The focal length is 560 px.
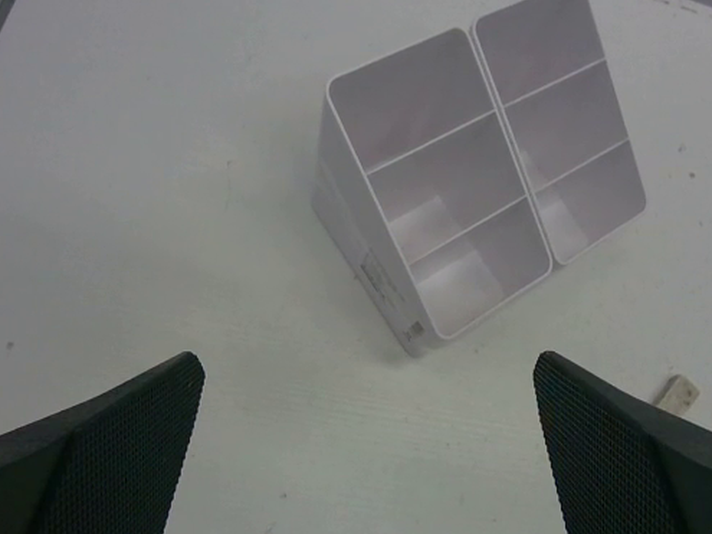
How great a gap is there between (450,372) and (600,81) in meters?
0.220

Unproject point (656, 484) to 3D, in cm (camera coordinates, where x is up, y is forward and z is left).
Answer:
(-3.3, 8.0, -4.5)

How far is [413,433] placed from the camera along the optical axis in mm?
374

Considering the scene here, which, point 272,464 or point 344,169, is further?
point 272,464

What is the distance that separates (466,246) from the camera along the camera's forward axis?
0.391 m

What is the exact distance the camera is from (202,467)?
1.139ft

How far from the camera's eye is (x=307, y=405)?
0.370 m

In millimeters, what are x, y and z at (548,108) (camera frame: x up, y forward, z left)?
(105, 369, -128)

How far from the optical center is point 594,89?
369mm

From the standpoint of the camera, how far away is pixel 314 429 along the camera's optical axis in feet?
1.198

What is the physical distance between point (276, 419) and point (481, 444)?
141mm

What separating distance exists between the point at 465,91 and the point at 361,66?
0.250ft

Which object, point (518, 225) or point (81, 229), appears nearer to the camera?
point (518, 225)

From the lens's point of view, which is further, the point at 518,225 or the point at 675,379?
the point at 675,379

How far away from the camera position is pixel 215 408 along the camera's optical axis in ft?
1.181

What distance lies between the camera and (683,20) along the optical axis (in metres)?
0.550

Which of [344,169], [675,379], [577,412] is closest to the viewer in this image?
[577,412]

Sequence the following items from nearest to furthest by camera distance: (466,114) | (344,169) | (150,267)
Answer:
(344,169) < (466,114) < (150,267)

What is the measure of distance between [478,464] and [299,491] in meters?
0.122

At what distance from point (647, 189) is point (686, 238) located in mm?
53

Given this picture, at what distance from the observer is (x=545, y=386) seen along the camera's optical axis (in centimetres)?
12.9

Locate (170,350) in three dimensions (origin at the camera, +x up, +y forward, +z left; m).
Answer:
(-0.054, 0.368, 0.120)

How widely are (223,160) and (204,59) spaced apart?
0.087 meters
